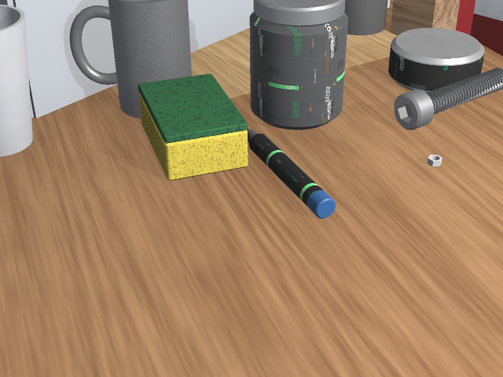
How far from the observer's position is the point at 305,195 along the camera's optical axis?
1.708ft

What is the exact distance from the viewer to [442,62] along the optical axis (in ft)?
2.172

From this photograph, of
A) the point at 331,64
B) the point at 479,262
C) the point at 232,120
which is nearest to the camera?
the point at 479,262

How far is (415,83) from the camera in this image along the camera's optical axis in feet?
2.229

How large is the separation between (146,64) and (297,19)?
0.131m

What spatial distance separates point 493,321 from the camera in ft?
1.407

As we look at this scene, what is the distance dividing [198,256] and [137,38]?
0.213 meters

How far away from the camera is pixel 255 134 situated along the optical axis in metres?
0.587

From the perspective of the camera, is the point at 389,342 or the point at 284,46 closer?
the point at 389,342

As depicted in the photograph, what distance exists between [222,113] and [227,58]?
201mm

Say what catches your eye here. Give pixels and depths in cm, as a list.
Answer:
- can (434,58): 66.4 cm
- marker (291,175): 53.8 cm

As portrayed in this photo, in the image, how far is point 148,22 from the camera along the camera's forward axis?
1.957 feet

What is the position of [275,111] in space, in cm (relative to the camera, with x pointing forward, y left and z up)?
(61.6, -2.0, 6.3)

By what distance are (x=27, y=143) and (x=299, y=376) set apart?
0.322m

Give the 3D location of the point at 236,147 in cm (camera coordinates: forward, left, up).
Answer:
(56.1, 1.1, 3.1)

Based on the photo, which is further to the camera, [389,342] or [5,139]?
[5,139]

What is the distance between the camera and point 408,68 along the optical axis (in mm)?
678

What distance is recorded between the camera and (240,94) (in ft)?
2.242
